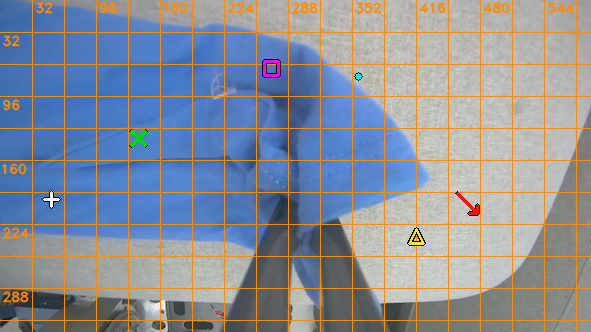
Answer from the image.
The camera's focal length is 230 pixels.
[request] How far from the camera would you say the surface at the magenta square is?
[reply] 11.8 cm
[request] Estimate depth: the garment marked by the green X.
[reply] 13.0 cm
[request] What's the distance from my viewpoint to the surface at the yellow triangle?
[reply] 18.2 cm
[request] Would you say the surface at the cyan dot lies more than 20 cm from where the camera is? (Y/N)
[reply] N
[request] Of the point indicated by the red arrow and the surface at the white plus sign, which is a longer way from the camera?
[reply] the point indicated by the red arrow
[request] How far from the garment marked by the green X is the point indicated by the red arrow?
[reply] 25.0 cm
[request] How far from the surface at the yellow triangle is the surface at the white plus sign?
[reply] 26.0 cm
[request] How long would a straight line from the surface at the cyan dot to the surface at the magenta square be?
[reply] 5.5 cm
